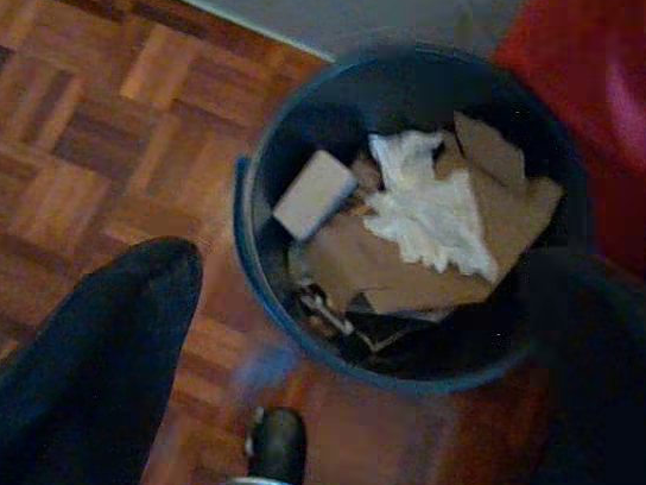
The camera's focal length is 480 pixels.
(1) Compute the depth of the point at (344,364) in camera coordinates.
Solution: 38.9 cm.
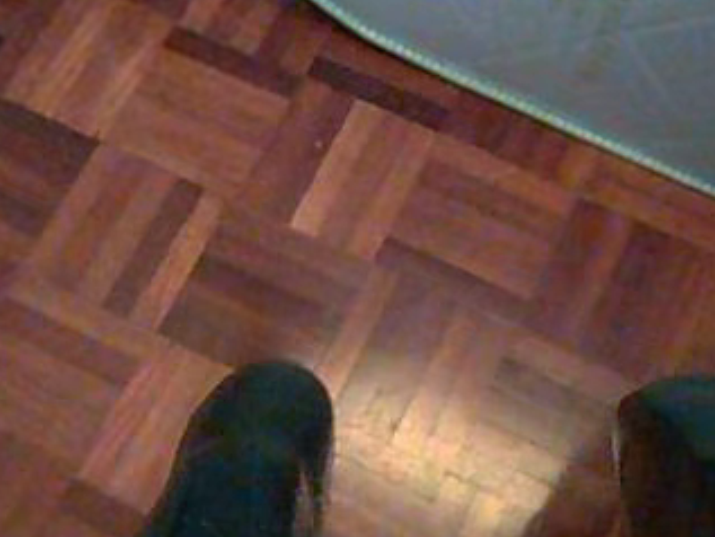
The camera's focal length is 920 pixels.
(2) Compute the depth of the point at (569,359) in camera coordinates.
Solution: 66.9 cm.
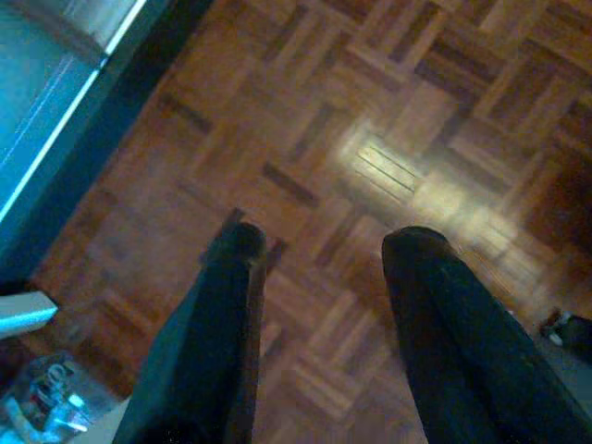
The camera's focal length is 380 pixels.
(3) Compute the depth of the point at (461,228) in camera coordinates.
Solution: 61.8 cm.
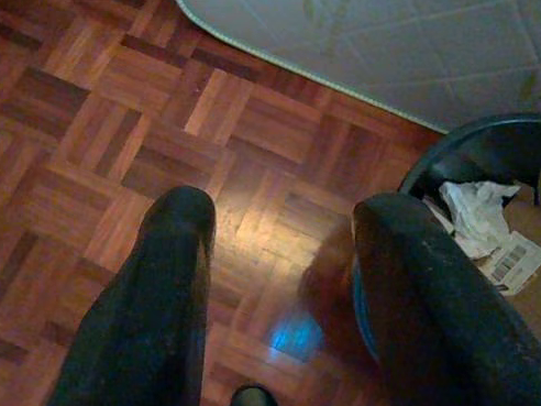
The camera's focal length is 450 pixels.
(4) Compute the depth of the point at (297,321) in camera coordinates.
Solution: 64.4 cm.
